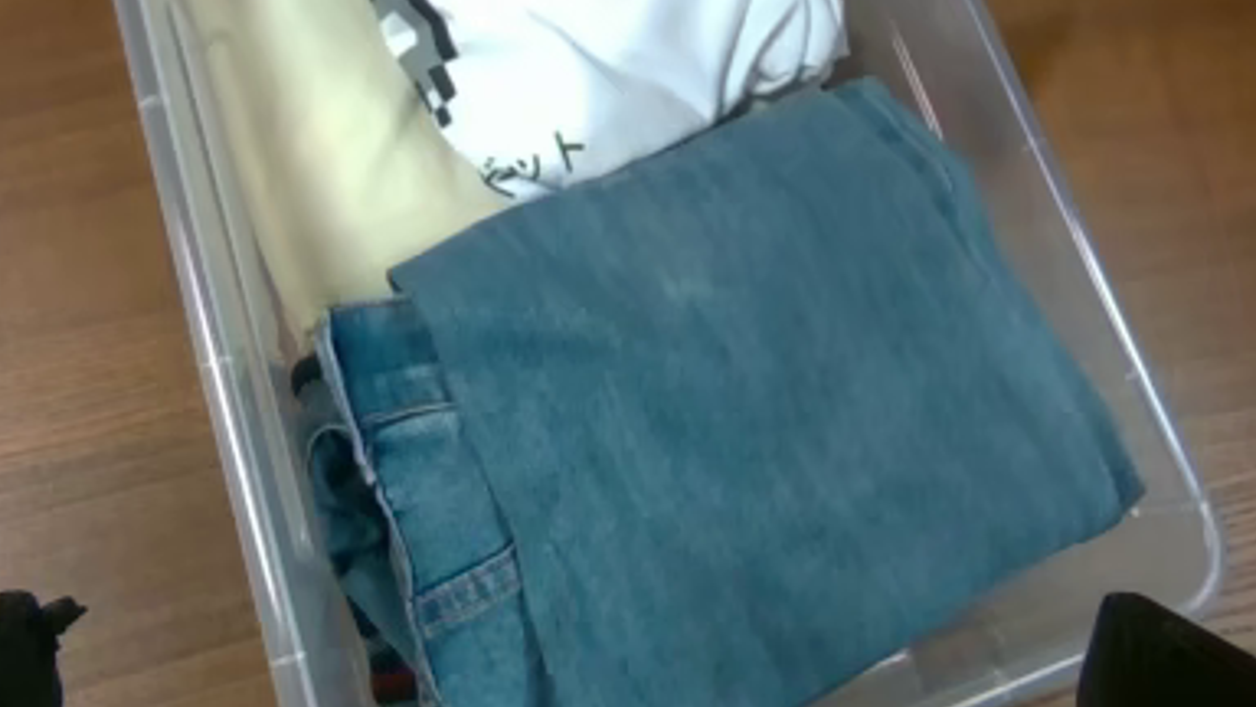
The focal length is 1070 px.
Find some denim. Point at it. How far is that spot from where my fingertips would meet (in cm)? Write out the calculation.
Where the fingertips would meet: at (571, 646), depth ≈ 9.5 cm
Denim: at (724, 414), depth ≈ 32.3 cm
Ahead = object depth - fingertip depth = 32.3 - 9.5 = 22.8 cm
Right of the fingertips ≈ 4.4 cm
Down from the fingertips ≈ 1.0 cm
Total distance = √(ahead² + right² + down²) = √(22.8² + 4.4² + 1.0²) = 23.2 cm
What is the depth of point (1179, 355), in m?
0.482
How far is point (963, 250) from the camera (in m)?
0.347
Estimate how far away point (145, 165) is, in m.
0.439
